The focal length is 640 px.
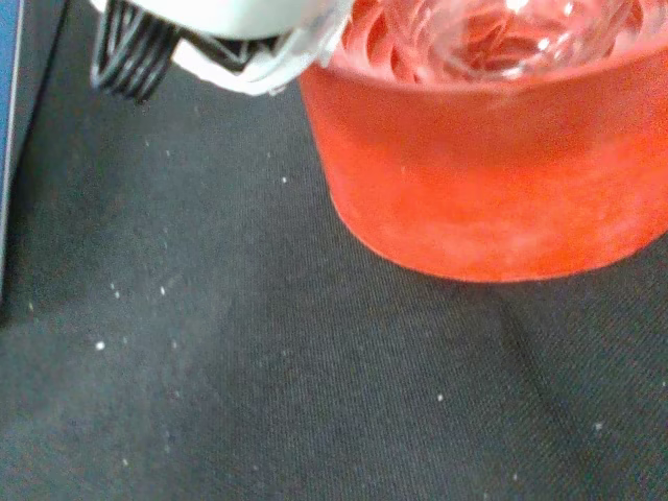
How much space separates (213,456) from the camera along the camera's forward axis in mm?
127

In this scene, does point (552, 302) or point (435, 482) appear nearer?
point (435, 482)

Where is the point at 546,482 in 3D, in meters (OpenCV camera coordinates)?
(0.036, 0.040, 0.111)

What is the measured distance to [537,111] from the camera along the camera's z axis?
10.9 centimetres

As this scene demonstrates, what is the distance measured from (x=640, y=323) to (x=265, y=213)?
0.094 meters

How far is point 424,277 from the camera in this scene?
146mm

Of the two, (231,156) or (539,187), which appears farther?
(231,156)

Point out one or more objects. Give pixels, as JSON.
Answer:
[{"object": "clear glass round-bottom flask", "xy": [502, 37]}]

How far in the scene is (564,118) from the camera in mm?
110

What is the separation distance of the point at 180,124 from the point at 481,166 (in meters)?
0.122

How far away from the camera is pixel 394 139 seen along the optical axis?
0.122 meters

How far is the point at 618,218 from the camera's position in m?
0.131

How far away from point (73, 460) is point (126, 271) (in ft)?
0.167

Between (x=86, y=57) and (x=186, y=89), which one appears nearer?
(x=186, y=89)

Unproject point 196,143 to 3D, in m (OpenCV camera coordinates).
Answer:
(-0.044, -0.034, 0.199)

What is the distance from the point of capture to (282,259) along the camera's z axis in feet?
0.521

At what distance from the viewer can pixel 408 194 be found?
5.17 inches

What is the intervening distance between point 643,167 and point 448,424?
6.2 cm
